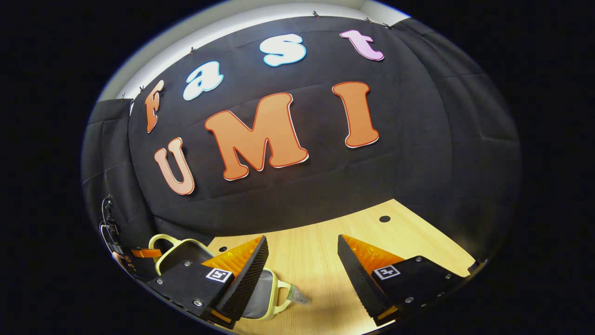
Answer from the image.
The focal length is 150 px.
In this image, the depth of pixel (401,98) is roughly 19.2 inches.
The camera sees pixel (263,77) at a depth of 17.9 inches.
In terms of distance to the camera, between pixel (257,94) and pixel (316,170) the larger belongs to pixel (316,170).
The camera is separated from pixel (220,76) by 17.1 inches.
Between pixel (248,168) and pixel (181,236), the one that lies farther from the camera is pixel (181,236).
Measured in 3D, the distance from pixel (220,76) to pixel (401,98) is 31.9 inches.
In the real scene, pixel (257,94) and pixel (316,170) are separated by 16.3 inches, point to point.
